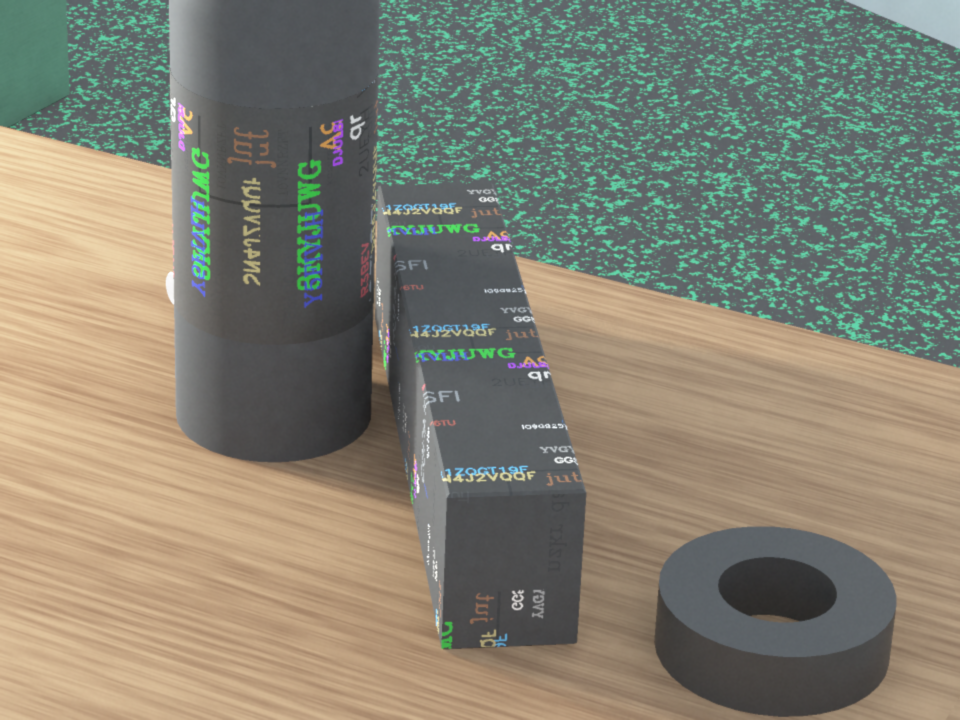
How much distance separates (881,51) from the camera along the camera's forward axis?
450.4cm

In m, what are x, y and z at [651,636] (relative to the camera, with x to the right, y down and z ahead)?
(0.047, 0.075, 0.793)

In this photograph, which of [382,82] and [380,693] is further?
[382,82]

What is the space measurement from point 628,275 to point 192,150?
117.57 inches

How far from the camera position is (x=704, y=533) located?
0.840 metres

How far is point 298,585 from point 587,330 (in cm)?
17.8

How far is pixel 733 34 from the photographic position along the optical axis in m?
4.543

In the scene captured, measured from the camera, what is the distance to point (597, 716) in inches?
29.90

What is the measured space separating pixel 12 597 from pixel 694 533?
196mm

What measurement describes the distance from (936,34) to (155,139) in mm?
1269

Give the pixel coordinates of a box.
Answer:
[477,421]

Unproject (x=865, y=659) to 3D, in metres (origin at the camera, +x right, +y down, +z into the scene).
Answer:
(0.101, 0.079, 0.764)

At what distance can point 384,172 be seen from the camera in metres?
4.052

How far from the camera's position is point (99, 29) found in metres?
4.469

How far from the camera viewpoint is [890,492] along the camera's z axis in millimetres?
864

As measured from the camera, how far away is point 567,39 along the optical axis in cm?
450.1

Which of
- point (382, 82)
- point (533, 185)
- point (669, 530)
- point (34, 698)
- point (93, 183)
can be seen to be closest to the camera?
point (34, 698)

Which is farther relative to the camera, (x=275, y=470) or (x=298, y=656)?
(x=275, y=470)
